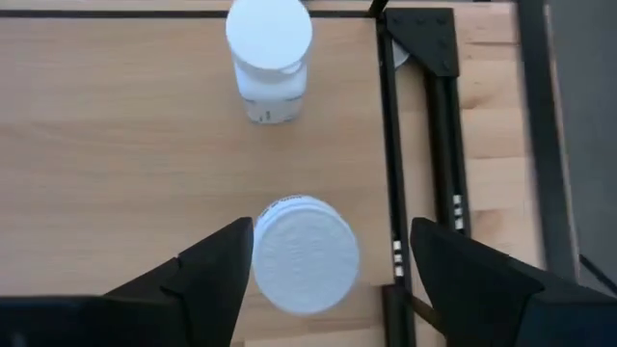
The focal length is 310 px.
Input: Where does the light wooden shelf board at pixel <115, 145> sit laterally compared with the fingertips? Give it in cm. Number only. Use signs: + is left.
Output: +14.0
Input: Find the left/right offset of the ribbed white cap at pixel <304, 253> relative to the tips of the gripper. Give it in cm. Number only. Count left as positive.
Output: +1.1
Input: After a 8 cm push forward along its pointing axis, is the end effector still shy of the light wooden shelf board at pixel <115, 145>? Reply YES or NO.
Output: YES.
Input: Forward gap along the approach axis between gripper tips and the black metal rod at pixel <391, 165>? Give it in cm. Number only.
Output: 12.3
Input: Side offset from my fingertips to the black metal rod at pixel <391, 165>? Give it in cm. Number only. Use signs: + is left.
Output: -5.3
